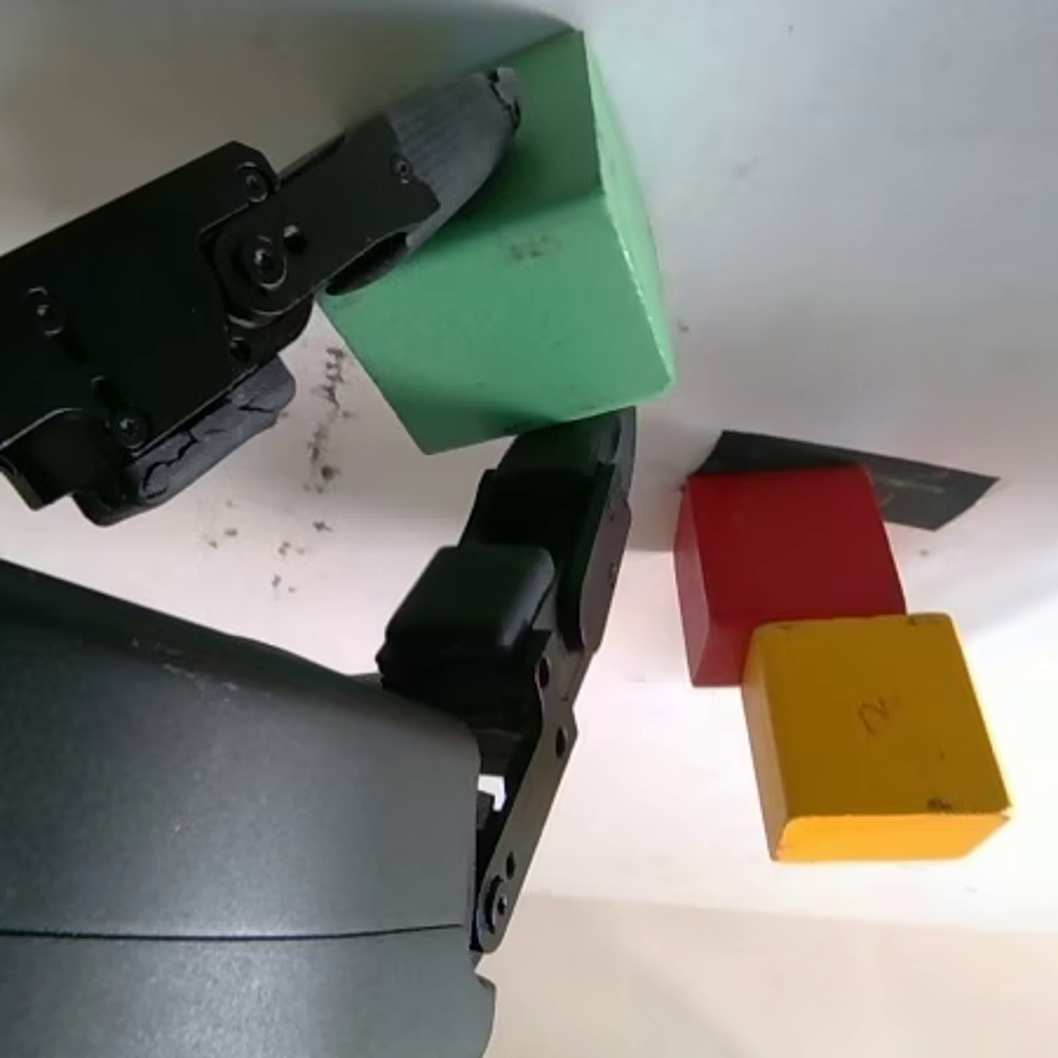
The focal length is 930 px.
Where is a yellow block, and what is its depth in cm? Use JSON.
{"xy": [876, 763], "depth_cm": 20.4}
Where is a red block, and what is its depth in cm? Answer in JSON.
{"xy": [770, 543], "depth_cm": 24.4}
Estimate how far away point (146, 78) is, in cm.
17.0
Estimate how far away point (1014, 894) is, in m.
0.602
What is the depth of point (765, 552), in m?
0.242
